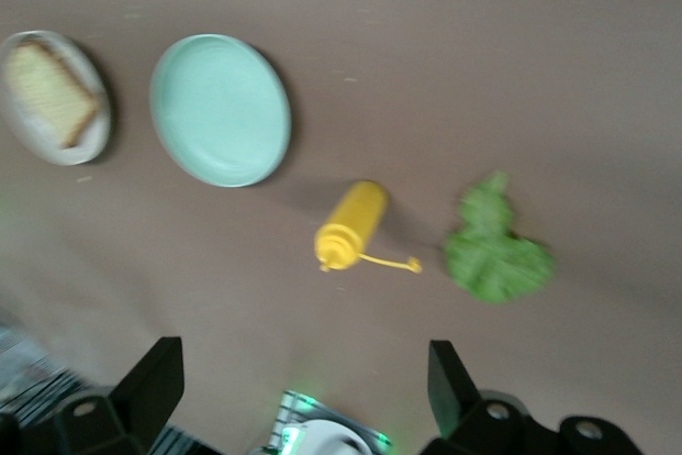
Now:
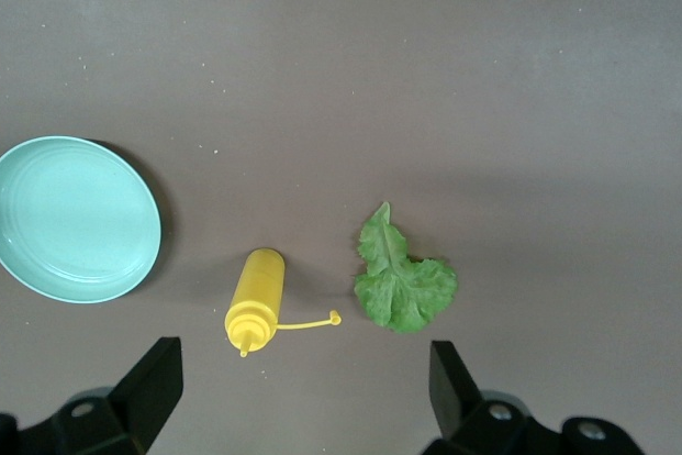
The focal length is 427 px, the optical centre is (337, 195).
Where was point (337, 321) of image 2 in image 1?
[416, 268]
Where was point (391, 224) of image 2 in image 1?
[501, 195]
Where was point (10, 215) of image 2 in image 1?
[174, 95]
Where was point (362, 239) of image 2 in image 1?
[466, 200]
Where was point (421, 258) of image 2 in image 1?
[519, 236]
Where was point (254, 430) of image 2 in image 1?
[320, 333]
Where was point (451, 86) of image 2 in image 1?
[617, 66]
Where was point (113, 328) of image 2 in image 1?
[230, 210]
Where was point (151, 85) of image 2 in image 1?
[308, 3]
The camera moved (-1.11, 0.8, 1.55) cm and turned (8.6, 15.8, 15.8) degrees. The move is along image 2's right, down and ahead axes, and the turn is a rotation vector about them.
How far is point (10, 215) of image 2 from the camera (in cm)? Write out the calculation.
In image 1: (174, 95)
Lens distortion: small
Corrected for the turn = (174, 95) rotated by (-8.6, -15.8, -15.8) degrees = (8, 222)
Parallax in y = 222 - 215 = 7 px, too small to triangulate
Estimated depth ≈ 49.0 cm
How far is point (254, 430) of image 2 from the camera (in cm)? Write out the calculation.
In image 1: (320, 333)
Lens distortion: small
Corrected for the turn = (320, 333) rotated by (-8.6, -15.8, -15.8) degrees = (247, 431)
Parallax in x = 247 - 254 = -7 px, too small to triangulate
Estimated depth ≈ 58.3 cm
